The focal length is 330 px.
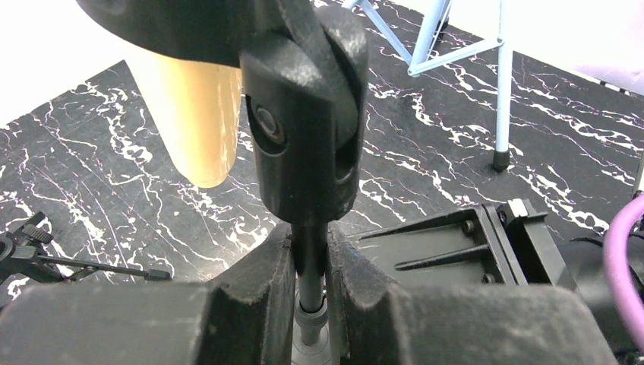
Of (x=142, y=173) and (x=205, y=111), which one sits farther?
(x=142, y=173)

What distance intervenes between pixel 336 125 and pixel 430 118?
431 millimetres

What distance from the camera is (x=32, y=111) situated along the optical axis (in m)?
0.454

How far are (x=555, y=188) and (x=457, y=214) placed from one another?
317 millimetres

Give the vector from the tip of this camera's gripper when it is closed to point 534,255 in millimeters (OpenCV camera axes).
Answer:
(106, 15, 4)

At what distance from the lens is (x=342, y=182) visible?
0.282 feet

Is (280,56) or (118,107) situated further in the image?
(118,107)

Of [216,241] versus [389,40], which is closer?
[216,241]

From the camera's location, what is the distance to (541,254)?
152 millimetres

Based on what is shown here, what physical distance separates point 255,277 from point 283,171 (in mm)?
27

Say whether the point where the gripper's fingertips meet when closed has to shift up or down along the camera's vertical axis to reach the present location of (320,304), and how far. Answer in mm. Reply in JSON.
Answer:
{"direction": "down", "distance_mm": 31}

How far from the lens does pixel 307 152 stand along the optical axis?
0.246ft

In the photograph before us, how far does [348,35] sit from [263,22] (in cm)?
1.8

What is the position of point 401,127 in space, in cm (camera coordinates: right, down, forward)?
(11.8, -8.0, 45.4)

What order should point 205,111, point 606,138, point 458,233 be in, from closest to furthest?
1. point 205,111
2. point 458,233
3. point 606,138

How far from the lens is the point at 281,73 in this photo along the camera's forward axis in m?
0.063

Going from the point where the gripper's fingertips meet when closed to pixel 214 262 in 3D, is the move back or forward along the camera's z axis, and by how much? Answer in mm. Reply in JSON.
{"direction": "forward", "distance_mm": 192}

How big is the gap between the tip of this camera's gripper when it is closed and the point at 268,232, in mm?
221

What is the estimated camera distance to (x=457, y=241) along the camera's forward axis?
0.177 metres

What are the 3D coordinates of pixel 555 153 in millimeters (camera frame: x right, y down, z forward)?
(321, -42, 434)

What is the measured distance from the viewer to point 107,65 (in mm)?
513

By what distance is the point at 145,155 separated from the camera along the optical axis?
1.365ft

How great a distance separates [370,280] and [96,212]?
1.290 ft

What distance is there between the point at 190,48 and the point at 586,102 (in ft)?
2.035

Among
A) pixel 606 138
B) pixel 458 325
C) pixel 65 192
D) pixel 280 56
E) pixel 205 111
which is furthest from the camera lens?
pixel 606 138

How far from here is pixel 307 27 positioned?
6.4cm

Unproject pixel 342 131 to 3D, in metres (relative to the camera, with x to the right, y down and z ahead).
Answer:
(0.006, -0.012, 0.075)
